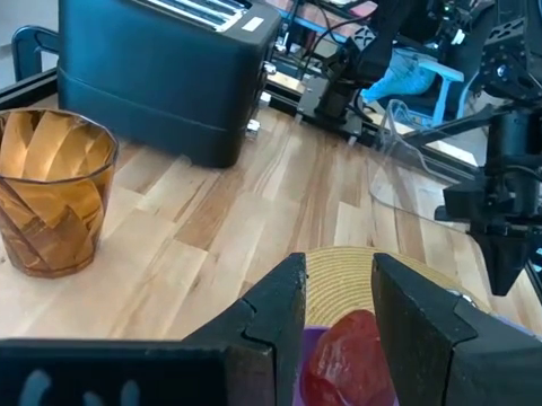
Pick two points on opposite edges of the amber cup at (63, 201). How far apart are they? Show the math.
Actual size ≈ 13.3 cm
Endpoints: (22, 109), (91, 261)
Apparent size = √((91 - 22)² + (261 - 109)²) = 167 px
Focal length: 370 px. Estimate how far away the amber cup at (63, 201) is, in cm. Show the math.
Distance = focal length · actual size / apparent size = 370 · 13.3 / 167 = 29.5 cm
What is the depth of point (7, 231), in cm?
26.5
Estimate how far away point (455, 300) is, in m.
0.075
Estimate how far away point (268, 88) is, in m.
0.716
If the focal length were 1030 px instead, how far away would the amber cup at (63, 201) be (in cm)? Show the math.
Distance = focal length · actual size / apparent size = 1030 · 13.3 / 167 = 82.0 cm
